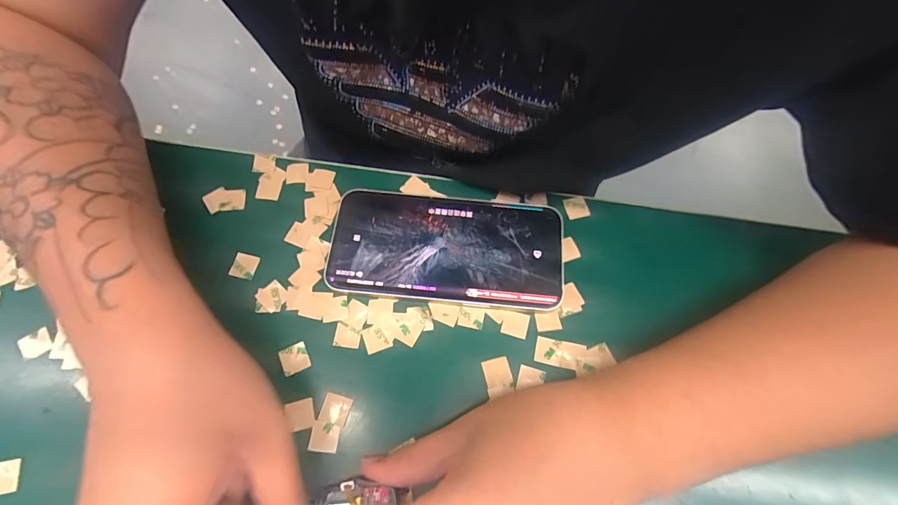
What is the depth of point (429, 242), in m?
0.26
